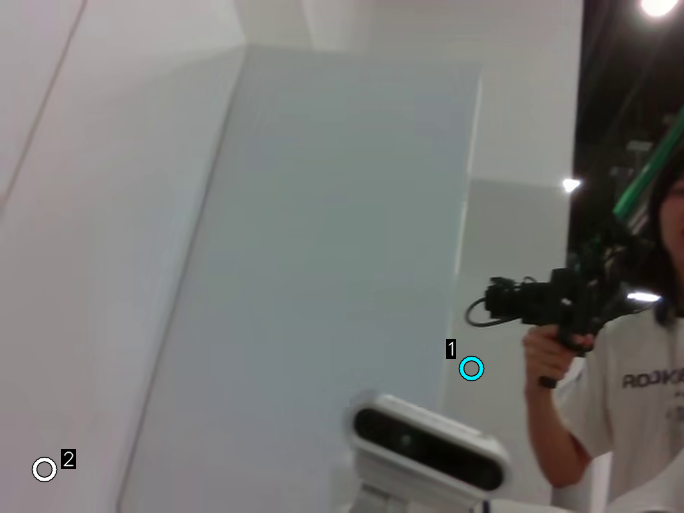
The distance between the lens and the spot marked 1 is 1.83 m.
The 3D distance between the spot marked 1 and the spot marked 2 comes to 1.35 m.
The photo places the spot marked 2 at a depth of 0.66 m.
